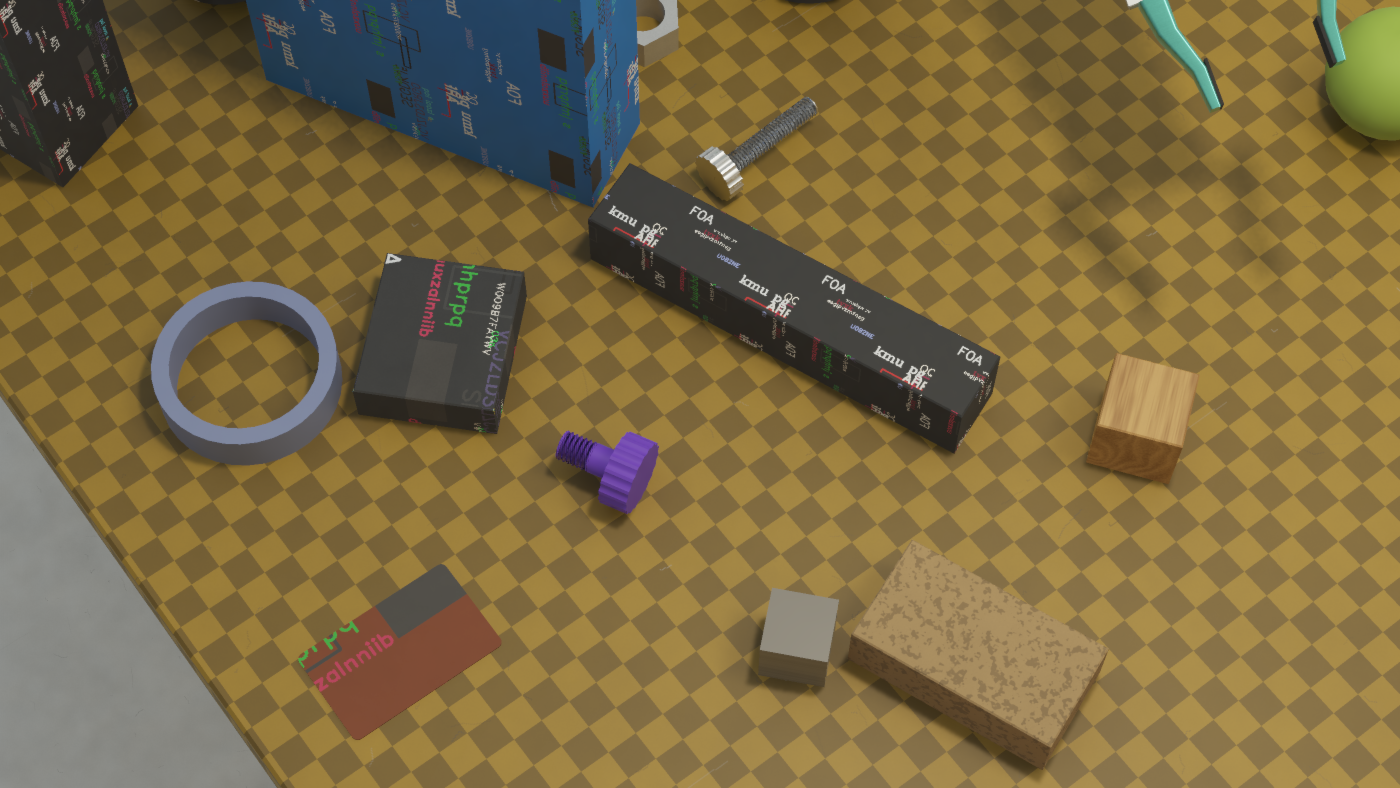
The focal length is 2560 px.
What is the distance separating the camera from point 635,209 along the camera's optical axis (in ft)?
4.319

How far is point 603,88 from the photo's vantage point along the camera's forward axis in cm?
129.6

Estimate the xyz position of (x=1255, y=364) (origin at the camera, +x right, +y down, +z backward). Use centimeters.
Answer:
(28.8, -1.5, -132.3)

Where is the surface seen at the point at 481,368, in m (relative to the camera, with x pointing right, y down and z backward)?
(-0.110, -0.013, -1.290)

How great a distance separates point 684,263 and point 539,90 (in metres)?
0.114

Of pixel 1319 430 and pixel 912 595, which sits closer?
pixel 912 595

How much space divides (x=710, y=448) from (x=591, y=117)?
7.03 inches

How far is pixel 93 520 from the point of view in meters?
1.281

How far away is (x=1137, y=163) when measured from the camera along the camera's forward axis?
1.380 meters

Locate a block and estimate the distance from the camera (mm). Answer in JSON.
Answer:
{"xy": [1143, 418], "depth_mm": 1260}

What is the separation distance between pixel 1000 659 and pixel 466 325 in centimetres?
32.0

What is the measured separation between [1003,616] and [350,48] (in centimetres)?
44.9

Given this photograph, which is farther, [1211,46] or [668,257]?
[1211,46]

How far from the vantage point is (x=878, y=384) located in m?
1.283

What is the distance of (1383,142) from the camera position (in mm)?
1387

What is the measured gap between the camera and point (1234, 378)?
4.329 ft

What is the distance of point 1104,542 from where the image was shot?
127.6cm

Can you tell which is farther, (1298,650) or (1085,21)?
(1085,21)
